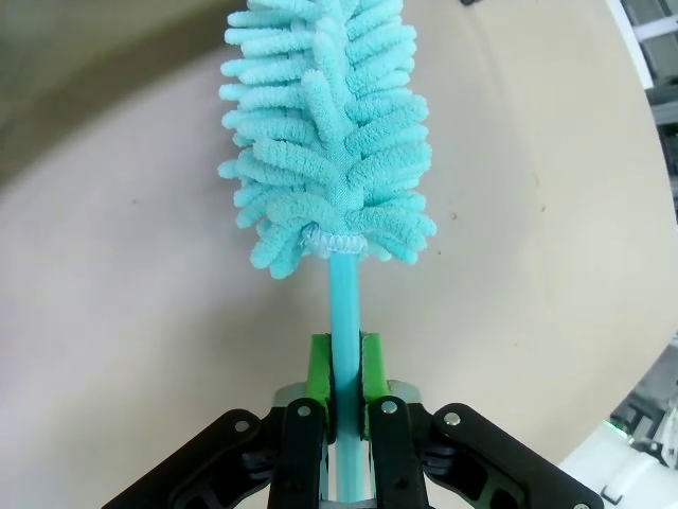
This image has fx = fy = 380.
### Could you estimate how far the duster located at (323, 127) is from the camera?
It's about 11.4 cm away.

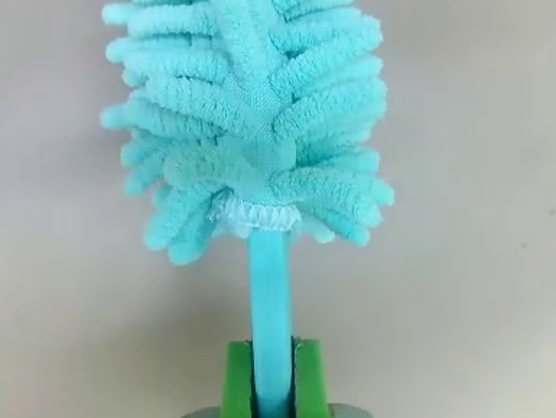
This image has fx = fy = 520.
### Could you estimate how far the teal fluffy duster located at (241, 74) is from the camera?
It's about 11.8 cm away.

